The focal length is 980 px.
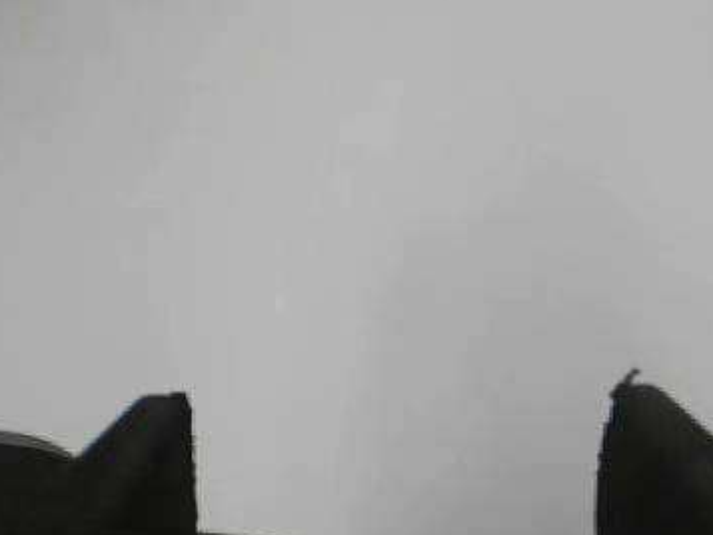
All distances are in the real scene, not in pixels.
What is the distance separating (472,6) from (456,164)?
0.260 feet

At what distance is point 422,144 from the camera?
15.40 inches

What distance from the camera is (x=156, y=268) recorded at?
373 millimetres

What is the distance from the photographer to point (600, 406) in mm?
340

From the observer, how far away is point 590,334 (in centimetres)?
35.2

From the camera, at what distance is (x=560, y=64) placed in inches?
15.91

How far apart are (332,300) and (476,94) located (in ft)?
0.353

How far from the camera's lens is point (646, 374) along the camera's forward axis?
0.344 m

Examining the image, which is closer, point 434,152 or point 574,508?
point 574,508

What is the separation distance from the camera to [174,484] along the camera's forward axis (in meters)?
0.111

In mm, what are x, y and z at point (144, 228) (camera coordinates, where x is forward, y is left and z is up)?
(381, 81, 15)

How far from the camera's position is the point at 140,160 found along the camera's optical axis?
1.293ft

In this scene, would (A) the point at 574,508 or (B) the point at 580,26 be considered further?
(B) the point at 580,26

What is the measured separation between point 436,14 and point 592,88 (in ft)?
0.244

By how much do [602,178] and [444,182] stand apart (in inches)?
2.44

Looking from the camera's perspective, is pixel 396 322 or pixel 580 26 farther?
pixel 580 26

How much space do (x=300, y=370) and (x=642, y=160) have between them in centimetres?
15.8

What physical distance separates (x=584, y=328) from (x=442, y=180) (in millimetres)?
81

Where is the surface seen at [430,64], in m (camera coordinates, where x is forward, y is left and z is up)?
(0.408, -0.031, 0.085)

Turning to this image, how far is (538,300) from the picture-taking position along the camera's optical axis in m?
0.359

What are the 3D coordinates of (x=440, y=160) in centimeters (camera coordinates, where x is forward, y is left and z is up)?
(38.7, -3.3, 4.2)
